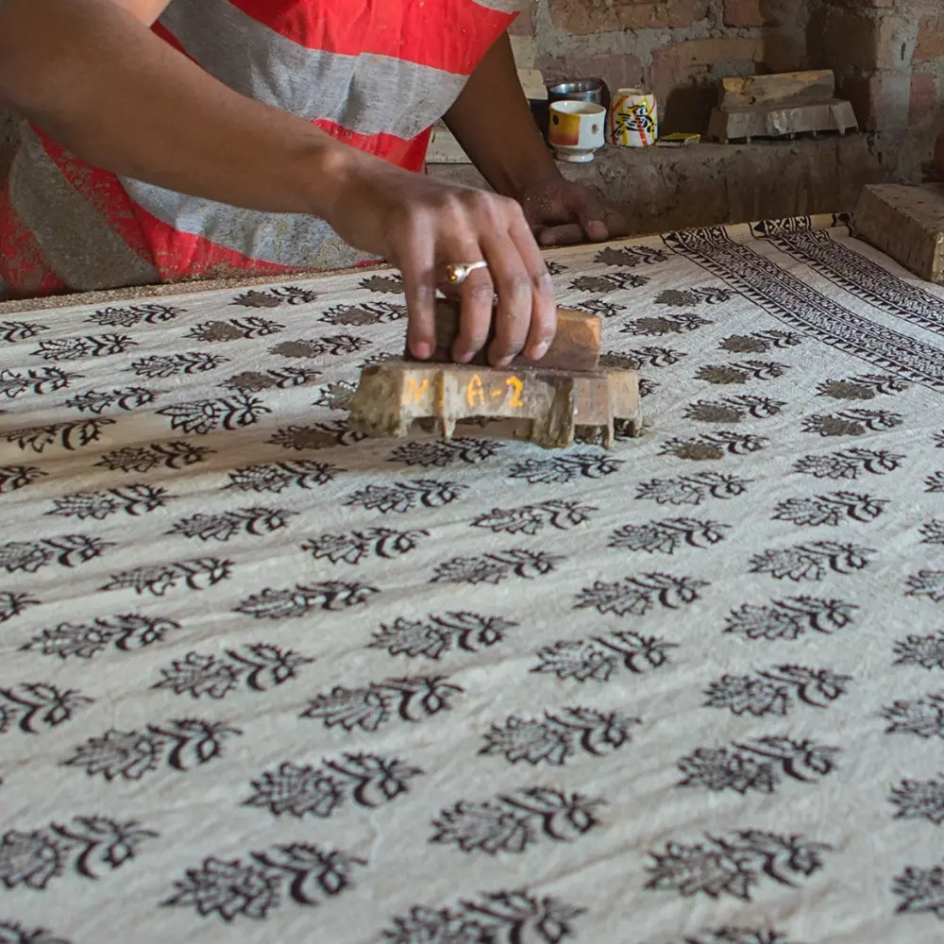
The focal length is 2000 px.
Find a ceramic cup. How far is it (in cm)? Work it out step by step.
Position in the image: (576, 130)
Opposite edges: (568, 160), (583, 102)
Size in pixels = √((583 − 568)² + (160 − 102)²) = 60 px
Real size ≈ 7.3 cm
Depth = focal length × real size / size in pixels = 2000 × 7.3 / 60 = 243.3 cm
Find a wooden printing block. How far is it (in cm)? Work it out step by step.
Position in the image: (497, 397)
Opposite edges: (355, 395), (638, 406)
Size in pixels = √((638 − 355)² + (406 − 395)²) = 283 px
Real size ≈ 22.2 cm
Depth = focal length × real size / size in pixels = 2000 × 22.2 / 283 = 156.9 cm
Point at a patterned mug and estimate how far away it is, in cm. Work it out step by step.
Position in the image: (633, 118)
Opposite edges: (631, 89), (636, 146)
Size in pixels = √((636 − 631)² + (146 − 89)²) = 57 px
Real size ≈ 7.2 cm
Depth = focal length × real size / size in pixels = 2000 × 7.2 / 57 = 252.6 cm
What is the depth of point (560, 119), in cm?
242.3
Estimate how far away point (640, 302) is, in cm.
187.3
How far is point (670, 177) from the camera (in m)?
2.486
